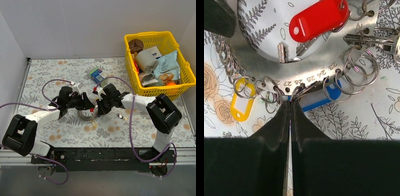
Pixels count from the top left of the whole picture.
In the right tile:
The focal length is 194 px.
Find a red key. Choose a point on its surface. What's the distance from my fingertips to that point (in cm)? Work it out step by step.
Where the fingertips would meet: pixel (290, 105), depth: about 14.9 cm
Red key: pixel (319, 16), depth: about 13.5 cm
Forward = object depth - fingertip depth = 13.5 - 14.9 = -1.4 cm
Right of the fingertips: about 2.0 cm
Down from the fingertips: about -6.3 cm
Straight-line distance = sqrt(forward^2 + right^2 + down^2) = sqrt((-1.4)^2 + 2.0^2 + (-6.3)^2) = 6.8 cm
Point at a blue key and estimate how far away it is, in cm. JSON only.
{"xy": [324, 98], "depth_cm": 15.5}
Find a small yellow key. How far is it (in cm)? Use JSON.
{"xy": [242, 106], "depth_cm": 19.4}
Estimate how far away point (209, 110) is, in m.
0.215
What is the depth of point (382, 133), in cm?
14.6
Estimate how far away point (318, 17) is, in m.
0.135
